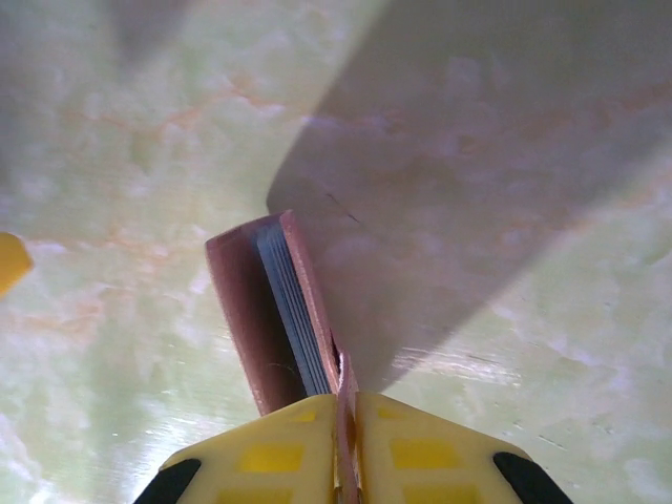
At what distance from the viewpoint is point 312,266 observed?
0.184m

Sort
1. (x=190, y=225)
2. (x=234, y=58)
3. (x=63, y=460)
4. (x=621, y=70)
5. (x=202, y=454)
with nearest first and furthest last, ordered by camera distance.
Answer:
(x=202, y=454) → (x=621, y=70) → (x=234, y=58) → (x=190, y=225) → (x=63, y=460)

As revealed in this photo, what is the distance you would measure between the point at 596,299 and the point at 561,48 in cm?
9.9

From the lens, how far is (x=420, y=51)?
0.517 feet

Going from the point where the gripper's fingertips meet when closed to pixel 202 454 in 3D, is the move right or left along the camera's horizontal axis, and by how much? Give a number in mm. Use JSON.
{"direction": "left", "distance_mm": 24}

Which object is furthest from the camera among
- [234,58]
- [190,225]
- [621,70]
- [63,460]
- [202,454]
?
[63,460]

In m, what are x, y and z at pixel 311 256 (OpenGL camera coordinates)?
(-0.012, -0.002, -0.184)

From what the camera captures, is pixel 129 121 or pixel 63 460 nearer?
pixel 129 121

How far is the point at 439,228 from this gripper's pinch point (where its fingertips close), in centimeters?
10.0

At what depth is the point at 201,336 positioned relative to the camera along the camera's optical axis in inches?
7.98

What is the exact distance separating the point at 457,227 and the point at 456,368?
0.064 meters

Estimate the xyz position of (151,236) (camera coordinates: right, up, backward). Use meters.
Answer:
(-0.090, 0.008, -0.195)

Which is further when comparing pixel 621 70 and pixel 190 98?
pixel 190 98

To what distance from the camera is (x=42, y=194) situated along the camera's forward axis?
0.659 feet

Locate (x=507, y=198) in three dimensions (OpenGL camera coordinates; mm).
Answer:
(68, 22, -164)

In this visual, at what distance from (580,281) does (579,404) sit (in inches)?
2.21

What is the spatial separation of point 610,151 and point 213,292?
0.178 m

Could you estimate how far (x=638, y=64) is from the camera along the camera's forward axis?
0.146 meters

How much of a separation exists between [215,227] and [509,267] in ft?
0.428

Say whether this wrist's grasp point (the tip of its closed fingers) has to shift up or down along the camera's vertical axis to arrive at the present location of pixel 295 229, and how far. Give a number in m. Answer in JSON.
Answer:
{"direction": "up", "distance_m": 0.046}

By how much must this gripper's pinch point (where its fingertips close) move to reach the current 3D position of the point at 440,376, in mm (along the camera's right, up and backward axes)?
(44, -20, -93)

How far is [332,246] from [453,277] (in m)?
0.054

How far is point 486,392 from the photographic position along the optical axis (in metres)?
0.183

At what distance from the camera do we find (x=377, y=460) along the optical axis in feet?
0.207

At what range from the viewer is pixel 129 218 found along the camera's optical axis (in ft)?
0.641

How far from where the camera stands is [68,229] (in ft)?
0.664
